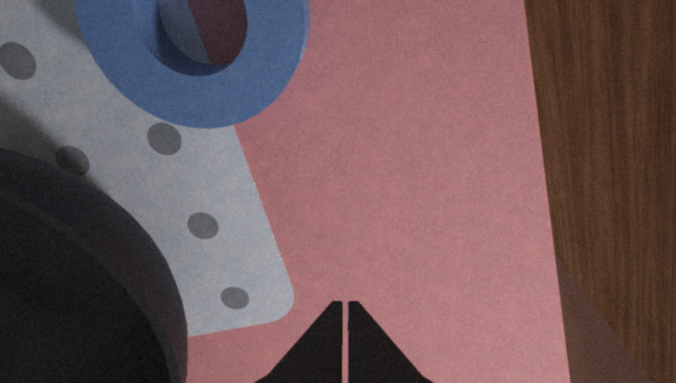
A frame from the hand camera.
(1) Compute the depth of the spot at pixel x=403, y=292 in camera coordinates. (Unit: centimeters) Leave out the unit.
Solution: 18.4
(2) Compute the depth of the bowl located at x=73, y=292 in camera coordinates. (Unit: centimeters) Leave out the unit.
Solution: 18.2
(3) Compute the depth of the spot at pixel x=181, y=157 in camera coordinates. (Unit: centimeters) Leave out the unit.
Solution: 15.9
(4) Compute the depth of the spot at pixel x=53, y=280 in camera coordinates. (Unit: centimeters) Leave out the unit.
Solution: 18.0
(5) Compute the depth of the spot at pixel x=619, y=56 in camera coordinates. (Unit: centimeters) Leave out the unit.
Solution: 51.5
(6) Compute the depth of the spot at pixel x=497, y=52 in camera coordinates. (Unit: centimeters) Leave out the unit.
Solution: 14.0
